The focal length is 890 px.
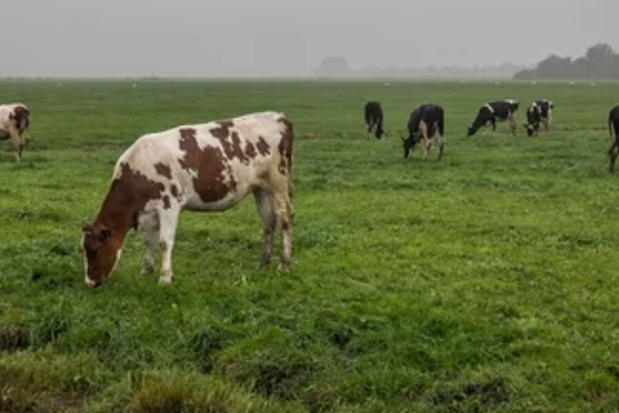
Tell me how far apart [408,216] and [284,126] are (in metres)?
5.20

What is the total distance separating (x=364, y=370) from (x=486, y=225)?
8.48 metres

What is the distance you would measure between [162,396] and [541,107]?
1634 inches

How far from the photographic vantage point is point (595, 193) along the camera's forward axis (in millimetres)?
23443

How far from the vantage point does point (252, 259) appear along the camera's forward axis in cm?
1547

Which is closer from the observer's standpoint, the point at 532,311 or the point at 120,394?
the point at 120,394

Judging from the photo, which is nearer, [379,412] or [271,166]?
[379,412]

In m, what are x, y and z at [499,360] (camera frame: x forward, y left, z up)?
(10.67, -2.23, -1.82)

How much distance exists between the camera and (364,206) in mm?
20986

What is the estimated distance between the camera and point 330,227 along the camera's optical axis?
712 inches

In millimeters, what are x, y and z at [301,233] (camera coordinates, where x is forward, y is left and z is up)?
(17377, 162, -522)

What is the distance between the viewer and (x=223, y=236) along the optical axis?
1737 centimetres

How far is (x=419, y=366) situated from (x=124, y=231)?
5.36 m

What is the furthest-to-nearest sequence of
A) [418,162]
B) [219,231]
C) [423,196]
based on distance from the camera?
[418,162] → [423,196] → [219,231]

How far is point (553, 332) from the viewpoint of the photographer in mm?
11389

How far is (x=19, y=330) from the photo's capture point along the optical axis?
462 inches

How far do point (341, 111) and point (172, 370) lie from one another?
5735cm

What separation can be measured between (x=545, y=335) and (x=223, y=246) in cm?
694

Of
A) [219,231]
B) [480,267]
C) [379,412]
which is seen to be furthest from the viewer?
[219,231]

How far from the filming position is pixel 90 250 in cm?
1328

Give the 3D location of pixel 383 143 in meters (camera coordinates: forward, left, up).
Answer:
(40.01, -3.25, 2.77)

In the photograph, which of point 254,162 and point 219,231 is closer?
point 254,162

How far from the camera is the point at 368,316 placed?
11.9m
